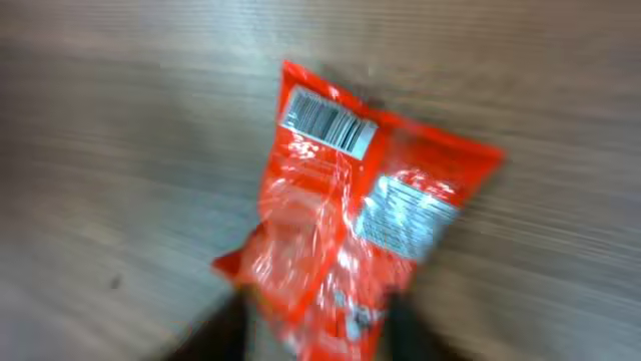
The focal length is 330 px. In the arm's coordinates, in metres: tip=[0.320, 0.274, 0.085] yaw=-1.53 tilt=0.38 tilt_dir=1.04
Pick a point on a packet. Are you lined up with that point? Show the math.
Packet: at (373, 178)
Spot straight below the gripper: (359, 227)
Gap right in the image ≈ 0.006 m
Gap up in the image ≈ 0.023 m
Image right, in the arm's axes = (cos(yaw), sin(yaw)) = (cos(-1.53), sin(-1.53)) = (0.041, -0.999)
Image up, in the arm's axes = (-sin(yaw), cos(yaw)) = (0.999, 0.041)
Move = gap right * image right + gap up * image up = 0.006 * (0.041, -0.999) + 0.023 * (0.999, 0.041) = (0.023, -0.005) m
Target = tip + move = (0.320, 0.274) + (0.023, -0.005) = (0.343, 0.269) m
Length of the move = sqrt(0.023^2 + (-0.005)^2) = 0.024 m
Lined up (within 0.02 m)? 0.024 >= 0.02, so no
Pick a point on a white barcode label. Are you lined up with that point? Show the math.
White barcode label: at (316, 118)
Spot straight below the gripper: (359, 227)
Gap right in the image ≈ -0.021 m
Gap up in the image ≈ 0.049 m
Image right, in the arm's axes = (cos(yaw), sin(yaw)) = (cos(-1.53), sin(-1.53)) = (0.041, -0.999)
Image up, in the arm's axes = (-sin(yaw), cos(yaw)) = (0.999, 0.041)
Move = gap right * image right + gap up * image up = -0.021 * (0.041, -0.999) + 0.049 * (0.999, 0.041) = (0.048, 0.023) m
Target = tip + move = (0.320, 0.274) + (0.048, 0.023) = (0.368, 0.297) m
Length of the move = sqrt(0.048^2 + 0.023^2) = 0.053 m
Lined up (within 0.02 m)? 0.053 >= 0.02, so no
